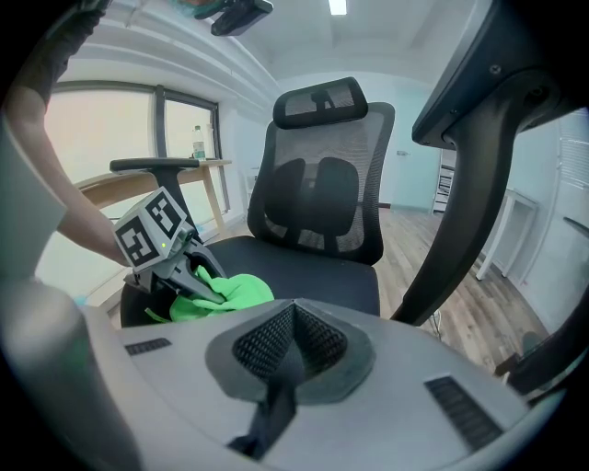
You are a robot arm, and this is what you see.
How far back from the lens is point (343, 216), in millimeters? Around 395 millimeters.
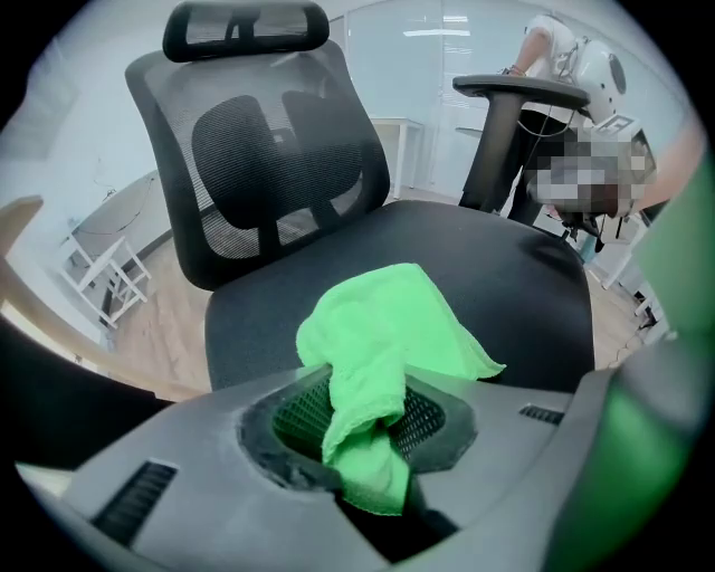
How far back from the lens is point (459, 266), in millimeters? Around 202 millimeters.
